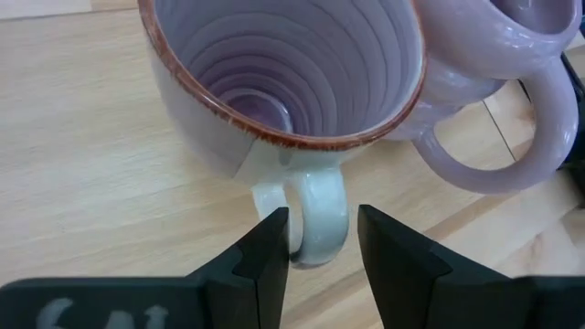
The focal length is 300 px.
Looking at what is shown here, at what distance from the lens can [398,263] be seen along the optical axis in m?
0.073

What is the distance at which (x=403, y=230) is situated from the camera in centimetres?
8.2

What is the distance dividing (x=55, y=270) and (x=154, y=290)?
138 millimetres

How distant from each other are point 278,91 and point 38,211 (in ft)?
0.421

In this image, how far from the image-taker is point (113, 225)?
14.5 centimetres

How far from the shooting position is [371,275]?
3.64 inches

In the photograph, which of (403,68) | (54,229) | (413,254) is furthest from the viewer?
(54,229)

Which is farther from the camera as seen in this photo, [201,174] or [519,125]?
[519,125]

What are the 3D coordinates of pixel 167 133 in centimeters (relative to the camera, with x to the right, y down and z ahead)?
(-7.2, -1.9, 16.6)

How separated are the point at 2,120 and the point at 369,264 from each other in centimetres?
18.0

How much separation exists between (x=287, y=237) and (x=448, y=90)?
11.4 centimetres

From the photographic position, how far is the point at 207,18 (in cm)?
11.7

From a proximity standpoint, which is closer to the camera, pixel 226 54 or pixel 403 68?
pixel 403 68

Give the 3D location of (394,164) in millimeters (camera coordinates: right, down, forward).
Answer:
(72, -2, 214)

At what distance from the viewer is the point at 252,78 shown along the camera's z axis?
15.5cm

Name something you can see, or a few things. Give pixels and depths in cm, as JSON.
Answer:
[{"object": "light purple mug", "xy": [284, 78], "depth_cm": 15.2}]

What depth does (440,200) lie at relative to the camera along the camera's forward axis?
0.715 ft

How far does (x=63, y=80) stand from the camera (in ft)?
0.510
